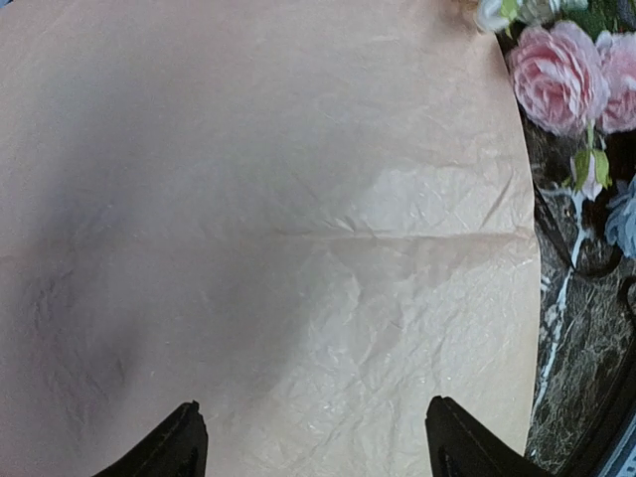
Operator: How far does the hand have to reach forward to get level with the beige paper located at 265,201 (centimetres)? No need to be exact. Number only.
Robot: 12
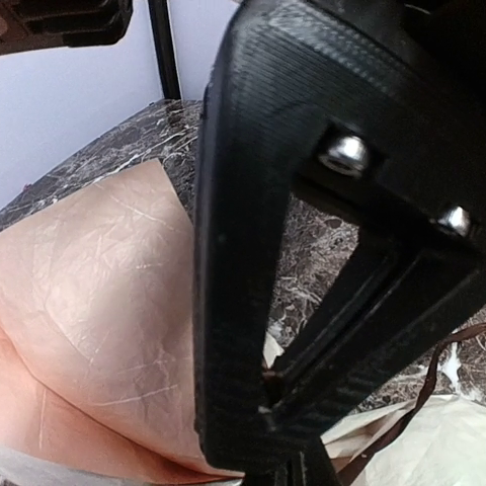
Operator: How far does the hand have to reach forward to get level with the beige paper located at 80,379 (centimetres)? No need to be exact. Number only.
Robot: 2
